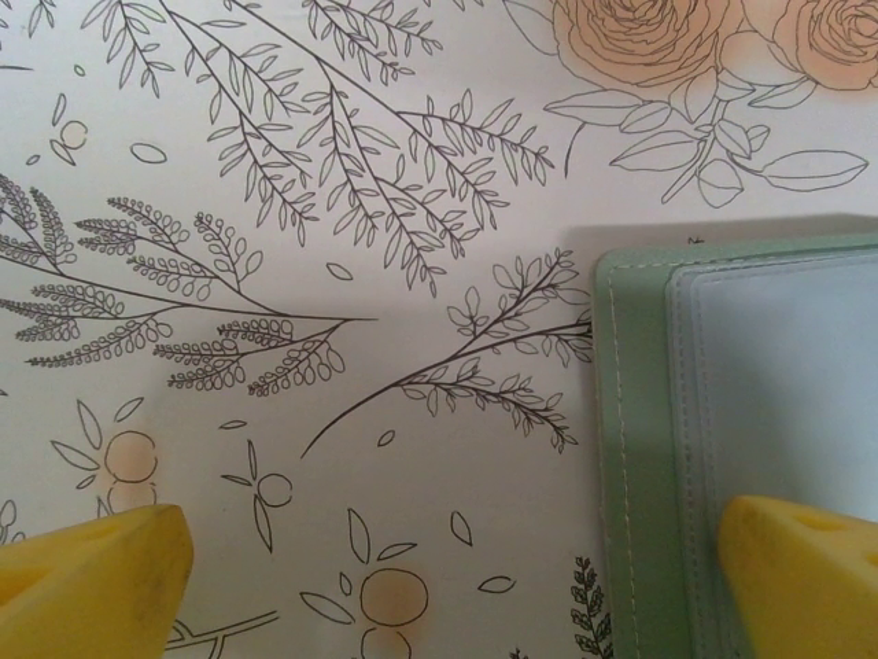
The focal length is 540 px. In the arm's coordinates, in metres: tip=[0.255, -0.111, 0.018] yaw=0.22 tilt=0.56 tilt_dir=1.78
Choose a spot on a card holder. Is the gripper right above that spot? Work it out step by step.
Card holder: at (638, 413)
Going straight down, the gripper lands at: (453, 515)
Gap right in the image ≈ 0.034 m
Gap up in the image ≈ 0.019 m
Image right, in the arm's axes = (cos(yaw), sin(yaw)) = (cos(0.22), sin(0.22)) = (0.976, 0.218)
Image up, in the arm's axes = (-sin(yaw), cos(yaw)) = (-0.218, 0.976)
Move = gap right × image right + gap up × image up = 0.034 × (0.976, 0.218) + 0.019 × (-0.218, 0.976) = (0.029, 0.026) m
Target = tip + move = (0.255, -0.111) + (0.029, 0.026) = (0.284, -0.085) m
Distance to move = √(0.029² + 0.026²) = 0.039 m
Lined up (within 0.02 m)? 0.039 ≥ 0.02, so no
